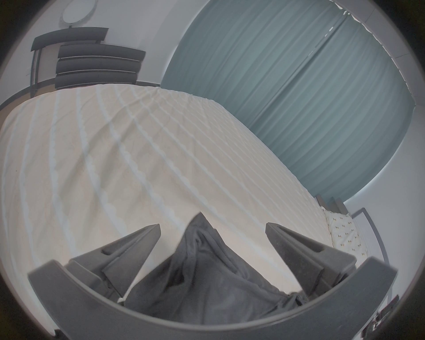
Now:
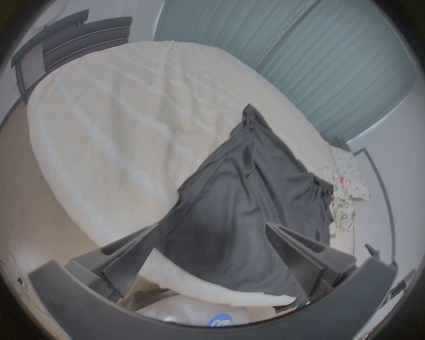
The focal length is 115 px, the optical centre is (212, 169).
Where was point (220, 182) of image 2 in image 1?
out of view
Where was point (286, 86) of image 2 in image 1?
[281, 147]
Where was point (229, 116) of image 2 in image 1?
hidden
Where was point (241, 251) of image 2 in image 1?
out of view
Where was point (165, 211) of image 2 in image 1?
out of view
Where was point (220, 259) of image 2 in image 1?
out of view
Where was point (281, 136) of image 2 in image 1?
[256, 252]
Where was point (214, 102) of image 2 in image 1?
[131, 214]
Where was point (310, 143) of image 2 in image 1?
[303, 227]
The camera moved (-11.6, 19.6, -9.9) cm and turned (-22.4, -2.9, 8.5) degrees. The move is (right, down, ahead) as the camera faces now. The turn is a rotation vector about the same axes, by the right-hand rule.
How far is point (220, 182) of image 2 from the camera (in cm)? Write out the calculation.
In image 1: out of view, so can't triangulate
Estimated depth ≈ 17.3 cm
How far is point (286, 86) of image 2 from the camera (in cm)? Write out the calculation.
In image 1: (281, 147)
Lens distortion: too large to triangulate
Estimated depth ≈ 105.5 cm
